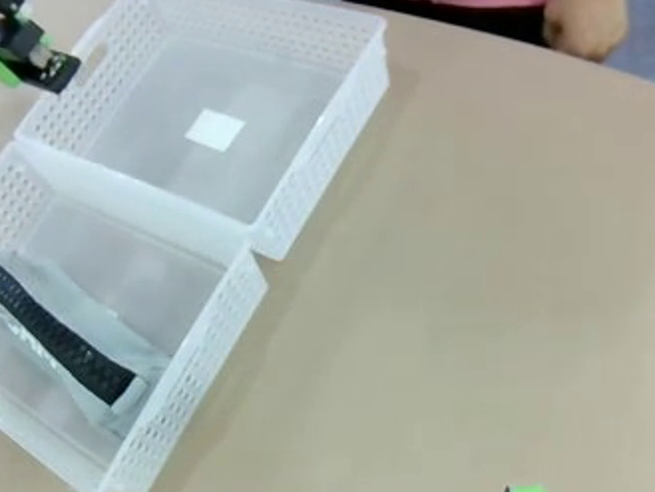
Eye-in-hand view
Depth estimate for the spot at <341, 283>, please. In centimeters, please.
It's 55.4 centimeters away.

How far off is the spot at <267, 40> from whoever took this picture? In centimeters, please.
About 66.8 centimeters.

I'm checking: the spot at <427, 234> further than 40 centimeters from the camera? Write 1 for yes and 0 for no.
1

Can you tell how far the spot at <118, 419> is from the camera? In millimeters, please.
The spot at <118, 419> sits about 546 millimeters away.

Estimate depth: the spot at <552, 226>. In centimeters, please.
Somewhere near 52.9 centimeters.

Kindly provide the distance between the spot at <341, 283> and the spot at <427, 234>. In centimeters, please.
7.6 centimeters or so.

